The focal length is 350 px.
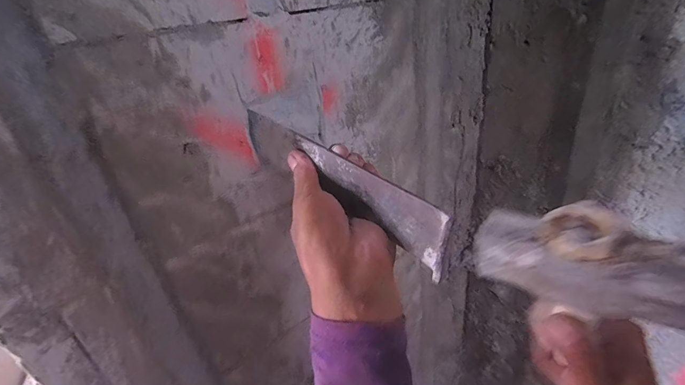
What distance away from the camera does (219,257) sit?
1.306ft

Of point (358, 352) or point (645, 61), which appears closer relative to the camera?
point (358, 352)

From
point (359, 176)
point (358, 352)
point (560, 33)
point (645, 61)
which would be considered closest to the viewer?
point (358, 352)

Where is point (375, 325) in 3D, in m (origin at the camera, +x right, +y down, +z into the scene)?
(0.022, 0.090, 0.235)

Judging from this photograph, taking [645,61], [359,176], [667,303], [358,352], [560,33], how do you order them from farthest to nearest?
[560,33] → [645,61] → [359,176] → [358,352] → [667,303]

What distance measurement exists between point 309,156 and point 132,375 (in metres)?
0.315

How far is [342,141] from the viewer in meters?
0.441

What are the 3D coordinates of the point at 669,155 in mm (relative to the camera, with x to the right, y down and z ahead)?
(391, -45, 404)

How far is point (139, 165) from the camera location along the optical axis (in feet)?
1.030

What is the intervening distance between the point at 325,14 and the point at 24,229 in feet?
1.087

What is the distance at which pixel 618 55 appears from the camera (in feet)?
1.311

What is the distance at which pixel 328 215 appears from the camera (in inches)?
10.02

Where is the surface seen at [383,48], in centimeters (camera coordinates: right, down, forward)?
(5.1, -17.9, 42.8)

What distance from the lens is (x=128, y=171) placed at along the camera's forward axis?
1.016 feet

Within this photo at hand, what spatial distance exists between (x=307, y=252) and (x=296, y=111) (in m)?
0.203

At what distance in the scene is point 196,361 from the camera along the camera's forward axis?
0.430 m

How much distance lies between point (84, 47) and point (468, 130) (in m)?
0.521

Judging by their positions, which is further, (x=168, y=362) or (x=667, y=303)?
(x=168, y=362)

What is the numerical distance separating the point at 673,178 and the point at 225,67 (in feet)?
1.722

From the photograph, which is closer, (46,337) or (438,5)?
(46,337)

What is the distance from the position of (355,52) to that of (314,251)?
0.265 metres

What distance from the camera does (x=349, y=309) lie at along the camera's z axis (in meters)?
0.235

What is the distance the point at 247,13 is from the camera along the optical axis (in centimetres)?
32.4
